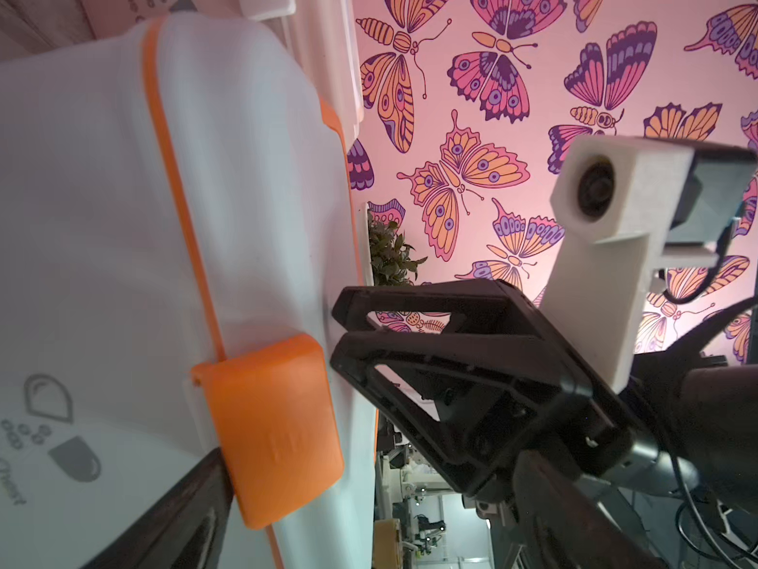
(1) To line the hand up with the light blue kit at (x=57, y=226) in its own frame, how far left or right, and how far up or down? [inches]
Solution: left: 3.3 inches; up: 2.5 inches
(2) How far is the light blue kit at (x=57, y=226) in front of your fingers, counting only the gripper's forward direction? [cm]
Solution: about 1.9 centimeters
